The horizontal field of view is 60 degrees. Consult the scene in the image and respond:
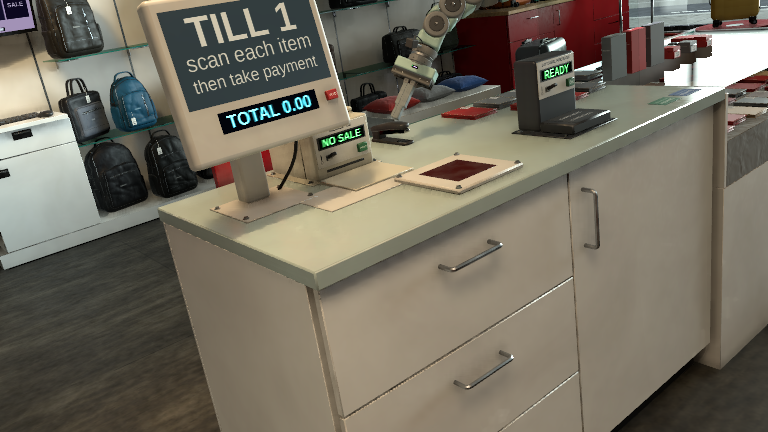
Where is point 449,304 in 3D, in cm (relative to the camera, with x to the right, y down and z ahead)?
(12.9, 17.4, 131.2)

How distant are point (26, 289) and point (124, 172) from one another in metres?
1.124

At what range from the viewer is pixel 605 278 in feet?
5.465

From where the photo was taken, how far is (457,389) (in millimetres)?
1370

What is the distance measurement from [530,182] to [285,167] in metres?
0.604

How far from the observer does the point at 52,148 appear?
416.8 centimetres

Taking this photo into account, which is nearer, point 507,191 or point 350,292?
point 350,292

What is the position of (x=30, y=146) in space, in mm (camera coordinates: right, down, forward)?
(-2165, -426, 4087)

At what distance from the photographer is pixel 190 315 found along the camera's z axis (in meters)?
1.635

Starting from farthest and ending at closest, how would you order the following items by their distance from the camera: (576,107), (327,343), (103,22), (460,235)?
(103,22) > (576,107) > (460,235) > (327,343)

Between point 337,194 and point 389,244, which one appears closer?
point 389,244

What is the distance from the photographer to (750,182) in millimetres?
2067

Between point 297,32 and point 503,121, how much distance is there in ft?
2.407

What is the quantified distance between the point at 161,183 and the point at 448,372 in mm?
3809

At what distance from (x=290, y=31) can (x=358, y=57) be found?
16.213 ft

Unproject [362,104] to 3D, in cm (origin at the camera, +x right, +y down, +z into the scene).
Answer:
(-19.1, -99.2, 593.6)

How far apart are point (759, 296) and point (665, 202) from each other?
768 millimetres

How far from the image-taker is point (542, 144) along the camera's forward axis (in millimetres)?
1574

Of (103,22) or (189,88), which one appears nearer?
(189,88)

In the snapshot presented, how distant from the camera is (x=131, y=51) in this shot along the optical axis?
485.8 centimetres

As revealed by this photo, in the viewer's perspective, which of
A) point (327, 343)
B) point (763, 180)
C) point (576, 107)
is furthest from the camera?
point (763, 180)

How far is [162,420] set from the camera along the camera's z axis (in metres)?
2.361

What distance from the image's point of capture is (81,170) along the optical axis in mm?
4299
